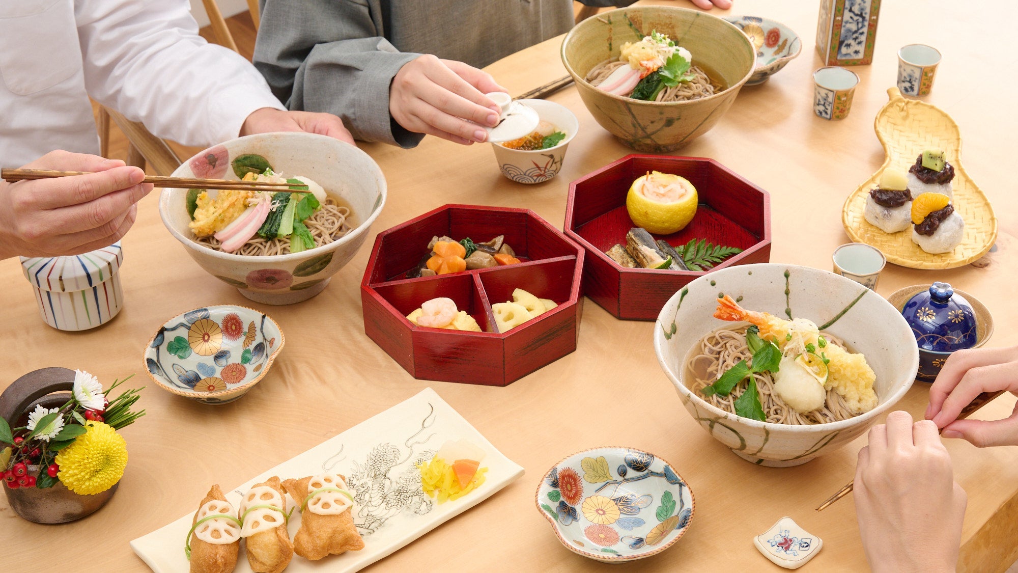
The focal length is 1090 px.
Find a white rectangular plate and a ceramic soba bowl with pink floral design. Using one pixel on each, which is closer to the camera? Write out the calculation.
White rectangular plate: at (368, 480), depth ~ 77.6 cm
Ceramic soba bowl with pink floral design: at (289, 162), depth ~ 98.0 cm
Compare the depths: 77.6 < 98.0
Closer to the camera: white rectangular plate
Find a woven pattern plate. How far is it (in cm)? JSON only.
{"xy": [902, 153], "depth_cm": 106.7}
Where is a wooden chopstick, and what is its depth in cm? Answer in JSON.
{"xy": [963, 414], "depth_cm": 76.0}
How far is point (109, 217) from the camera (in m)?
0.819
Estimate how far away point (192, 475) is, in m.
0.790
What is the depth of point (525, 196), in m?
1.054
